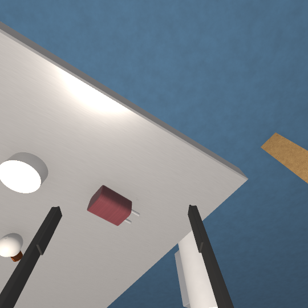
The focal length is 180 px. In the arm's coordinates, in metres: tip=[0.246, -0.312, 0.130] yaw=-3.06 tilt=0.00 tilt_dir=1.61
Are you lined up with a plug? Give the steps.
Plug: pixel (110, 206)
Spot straight below the gripper: (129, 164)
Gap right in the picture ~ -0.023 m
Gap up in the picture ~ -0.043 m
Picture right, in the arm's axes = (cos(yaw), sin(yaw)) = (cos(-3.06), sin(-3.06)) = (-0.997, -0.082)
Picture up, in the arm's axes = (-sin(yaw), cos(yaw)) = (0.082, -0.997)
Move = gap right * picture right + gap up * picture up = -0.023 * (-0.997, -0.082) + (-0.043) * (0.082, -0.997) = (0.019, 0.045) m
Target = tip + move = (0.246, -0.312) + (0.019, 0.045) = (0.265, -0.267) m
Distance to move = sqrt(0.019**2 + 0.045**2) = 0.049 m
Lined up (within 0.02 m)? 0.049 >= 0.02, so no
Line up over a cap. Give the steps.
Cap: pixel (23, 172)
Spot straight below the gripper: (129, 164)
Gap right in the picture ~ -0.118 m
Gap up in the picture ~ 0.002 m
Picture right, in the arm's axes = (cos(yaw), sin(yaw)) = (cos(-3.06), sin(-3.06)) = (-0.997, -0.082)
Picture up, in the arm's axes = (-sin(yaw), cos(yaw)) = (0.082, -0.997)
Move = gap right * picture right + gap up * picture up = -0.118 * (-0.997, -0.082) + 0.002 * (0.082, -0.997) = (0.118, 0.008) m
Target = tip + move = (0.246, -0.312) + (0.118, 0.008) = (0.364, -0.304) m
Distance to move = sqrt(0.118**2 + 0.008**2) = 0.118 m
Lined up before moving (within 0.02 m)? 0.118 >= 0.02, so no
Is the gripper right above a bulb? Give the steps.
Bulb: pixel (11, 246)
Spot straight below the gripper: (129, 164)
Gap right in the picture ~ -0.170 m
Gap up in the picture ~ -0.121 m
Picture right, in the arm's axes = (cos(yaw), sin(yaw)) = (cos(-3.06), sin(-3.06)) = (-0.997, -0.082)
Picture up, in the arm's axes = (-sin(yaw), cos(yaw)) = (0.082, -0.997)
Move = gap right * picture right + gap up * picture up = -0.170 * (-0.997, -0.082) + (-0.121) * (0.082, -0.997) = (0.160, 0.135) m
Target = tip + move = (0.246, -0.312) + (0.160, 0.135) = (0.406, -0.177) m
Distance to move = sqrt(0.160**2 + 0.135**2) = 0.209 m
Lined up (within 0.02 m)? 0.209 >= 0.02, so no
